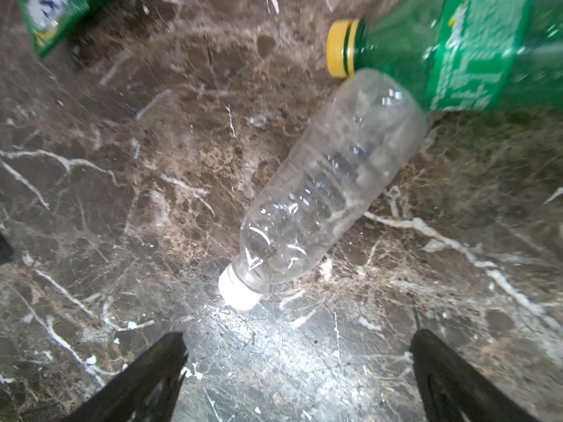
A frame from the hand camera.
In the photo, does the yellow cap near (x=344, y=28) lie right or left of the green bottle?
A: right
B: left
B: left
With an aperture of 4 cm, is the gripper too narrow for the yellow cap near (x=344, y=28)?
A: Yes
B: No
B: No
